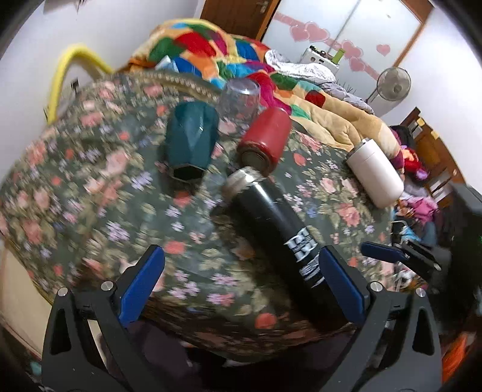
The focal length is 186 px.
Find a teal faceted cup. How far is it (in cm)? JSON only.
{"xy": [190, 142], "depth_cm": 19.1}
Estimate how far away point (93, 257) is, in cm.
14.9
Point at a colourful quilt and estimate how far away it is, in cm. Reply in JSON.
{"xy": [229, 51], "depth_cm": 66.5}
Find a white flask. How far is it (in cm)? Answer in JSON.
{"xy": [375, 173], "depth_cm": 28.8}
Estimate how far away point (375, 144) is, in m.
0.294
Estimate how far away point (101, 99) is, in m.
0.311
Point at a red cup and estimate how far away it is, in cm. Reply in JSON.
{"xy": [265, 139], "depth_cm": 22.6}
